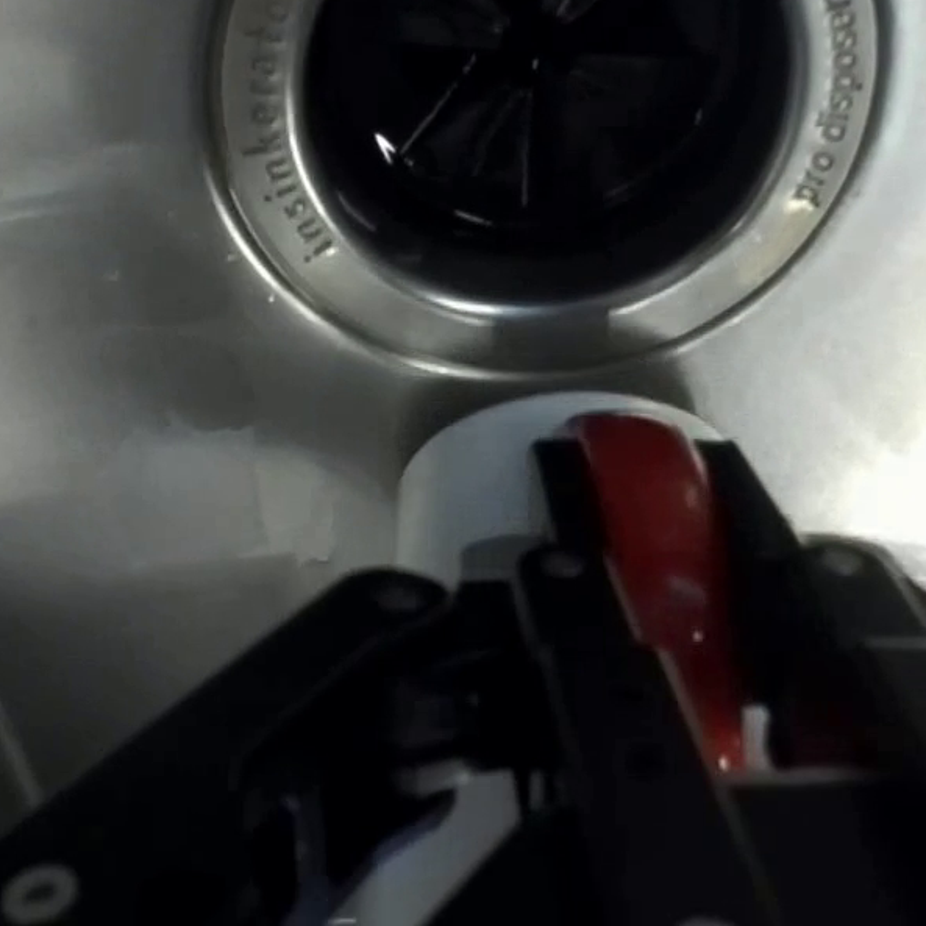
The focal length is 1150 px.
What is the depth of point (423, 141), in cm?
22.5
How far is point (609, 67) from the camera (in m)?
0.215
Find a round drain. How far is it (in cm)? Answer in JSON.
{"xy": [548, 46], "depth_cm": 21.4}
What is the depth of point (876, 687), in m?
0.097
